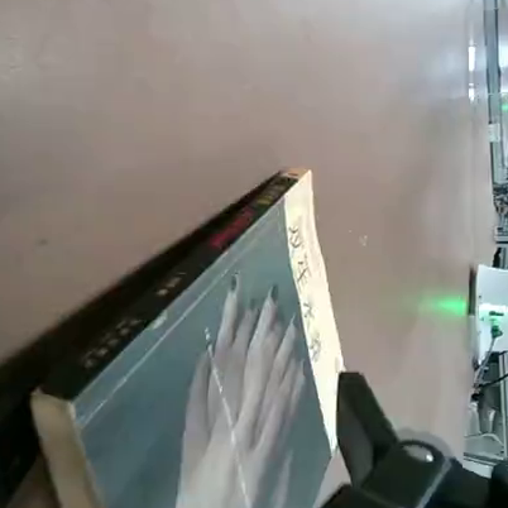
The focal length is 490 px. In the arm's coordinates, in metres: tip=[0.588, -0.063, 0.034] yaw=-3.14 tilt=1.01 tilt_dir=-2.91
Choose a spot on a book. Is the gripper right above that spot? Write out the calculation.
Book: pixel (196, 410)
Going straight down, the gripper lands at: (186, 377)
Error right in the image ~ 0.007 m
Error up in the image ~ -0.012 m
Image right, in the arm's axes = (cos(yaw), sin(yaw)) = (cos(-3.14), sin(-3.14)) = (-1.000, -0.002)
Image up, in the arm's axes = (-sin(yaw), cos(yaw)) = (0.002, -1.000)
Move = error right * image right + error up * image up = 0.007 * (-1.000, -0.002) + (-0.012) * (0.002, -1.000) = (-0.007, 0.012) m
Target = tip + move = (0.588, -0.063) + (-0.007, 0.012) = (0.581, -0.051) m
Length of the move = sqrt((-0.007)**2 + 0.012**2) = 0.014 m
Lined up (within 0.02 m)? 0.014 < 0.02, so yes
